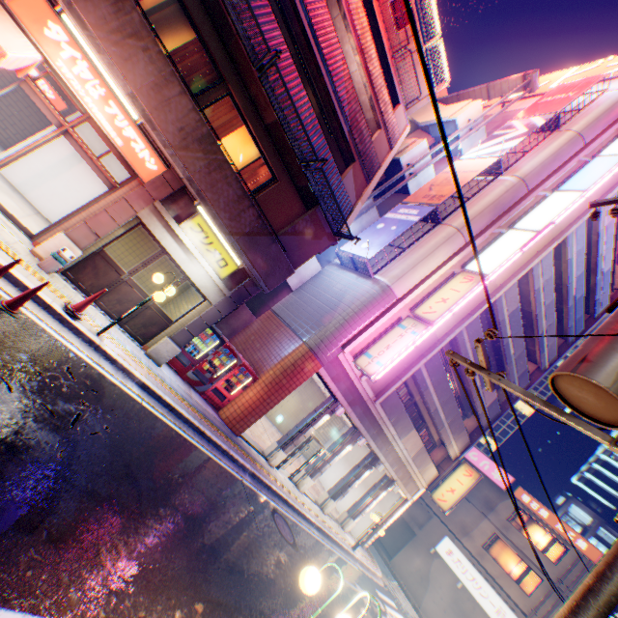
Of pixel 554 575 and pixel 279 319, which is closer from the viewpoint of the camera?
pixel 279 319

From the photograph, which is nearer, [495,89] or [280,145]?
[280,145]

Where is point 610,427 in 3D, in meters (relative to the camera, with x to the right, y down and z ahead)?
(3.28, 1.29, 3.36)

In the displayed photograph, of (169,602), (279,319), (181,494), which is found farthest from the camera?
(279,319)

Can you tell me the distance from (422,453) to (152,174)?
20.1m

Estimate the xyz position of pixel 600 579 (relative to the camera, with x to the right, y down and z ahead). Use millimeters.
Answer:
(2251, 2094, 2389)

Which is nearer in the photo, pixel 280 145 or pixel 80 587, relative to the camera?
pixel 80 587

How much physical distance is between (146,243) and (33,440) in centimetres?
866

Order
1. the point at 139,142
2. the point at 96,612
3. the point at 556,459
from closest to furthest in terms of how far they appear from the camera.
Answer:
the point at 96,612
the point at 139,142
the point at 556,459

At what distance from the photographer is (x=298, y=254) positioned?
1027 cm

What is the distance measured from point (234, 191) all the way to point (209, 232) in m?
1.64

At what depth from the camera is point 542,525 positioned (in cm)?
2436

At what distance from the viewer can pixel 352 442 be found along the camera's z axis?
1616cm

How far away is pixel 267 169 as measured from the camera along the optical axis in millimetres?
10453

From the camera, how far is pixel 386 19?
622 inches

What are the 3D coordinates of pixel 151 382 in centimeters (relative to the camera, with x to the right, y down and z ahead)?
(-449, 210, 878)

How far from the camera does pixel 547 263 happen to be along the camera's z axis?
1823 centimetres

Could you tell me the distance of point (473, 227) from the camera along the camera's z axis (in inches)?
581

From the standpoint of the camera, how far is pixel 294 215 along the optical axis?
36.2 feet

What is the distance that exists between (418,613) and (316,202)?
1170 inches

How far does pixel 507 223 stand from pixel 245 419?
1573cm

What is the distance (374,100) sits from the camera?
13.9 m

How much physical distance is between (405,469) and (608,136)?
73.3 ft
